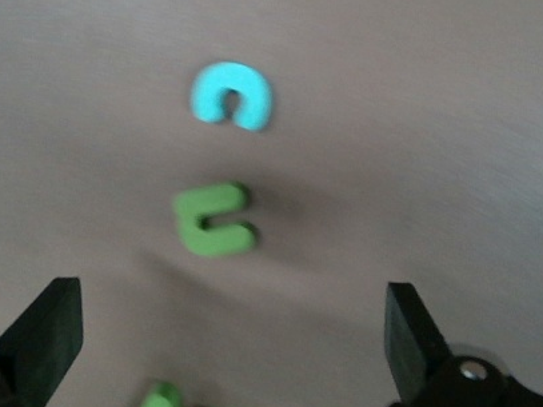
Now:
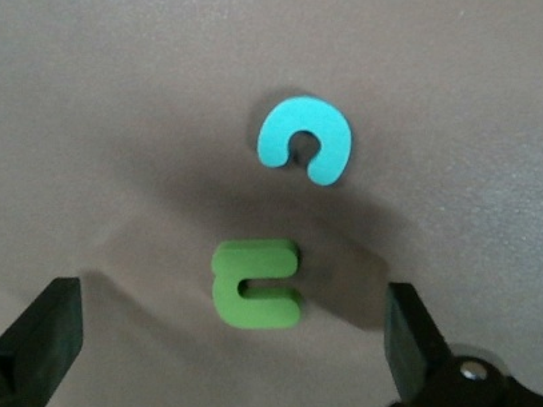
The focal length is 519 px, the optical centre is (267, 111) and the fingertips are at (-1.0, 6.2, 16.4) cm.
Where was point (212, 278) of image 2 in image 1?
[175, 217]
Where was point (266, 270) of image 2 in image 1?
[219, 206]
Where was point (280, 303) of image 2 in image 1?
[236, 232]
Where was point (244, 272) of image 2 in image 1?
[200, 210]
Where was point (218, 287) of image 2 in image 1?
[181, 224]
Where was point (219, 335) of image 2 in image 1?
[190, 267]
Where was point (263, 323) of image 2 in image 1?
[224, 249]
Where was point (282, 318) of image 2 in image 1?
[239, 244]
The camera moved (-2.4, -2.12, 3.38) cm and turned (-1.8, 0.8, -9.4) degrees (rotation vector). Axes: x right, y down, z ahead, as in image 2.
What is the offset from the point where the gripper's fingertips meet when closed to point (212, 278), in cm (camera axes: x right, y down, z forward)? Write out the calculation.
Match in image 1: (175, 217)
Lens distortion: small
With the camera's turn undone = (175, 217) rotated by (1.8, -0.8, 9.4) degrees = (153, 184)
Parallax in y = 184 − 278 = -94 px
Pixels from centre = 184 − 111 = 73 px
Depth = (focal length × move down − pixels from centre × move ahead) / parallax = (519 × (-2.12) − 73 × 3.38) / (-94) = (-1100.28 − 246.74) / (-94) = -1347.02 / (-94) = 14.3 cm
Right of the camera = (x − centre x) × depth / focal length = (212 − 267) × 14.3 / 519 = -1.5 cm
Down from the camera = (y − centre y) × depth / focal length = (278 − 111) × 14.3 / 519 = 4.6 cm
Offset = (right, down, depth) − fingertips = (-1.5, 4.6, 14.3) − (-1.0, 6.2, 16.4) = (-0.5, -1.6, -2.1) cm
Between the fingers? maybe
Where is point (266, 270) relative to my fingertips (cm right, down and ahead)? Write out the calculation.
Match in image 1: (219, 206)
Lens distortion: small
With the camera's turn undone = (219, 206) rotated by (1.8, -0.8, 9.4) degrees = (198, 180)
Parallax in y = 180 − 270 = -90 px
Pixels from centre = 180 − 111 = 69 px
Depth = (focal length × move down − pixels from centre × move ahead) / parallax = (519 × (-2.12) − 69 × 3.38) / (-90) = (-1100.28 − 233.22) / (-90) = -1333.5 / (-90) = 14.8 cm
Right of the camera = (x − centre x) × depth / focal length = (266 − 267) × 14.8 / 519 = 0.0 cm
Down from the camera = (y − centre y) × depth / focal length = (270 − 111) × 14.8 / 519 = 4.5 cm
Offset = (right, down, depth) − fingertips = (0.0, 4.5, 14.8) − (-1.0, 6.2, 16.4) = (1.0, -1.7, -1.6) cm
Between the fingers? maybe
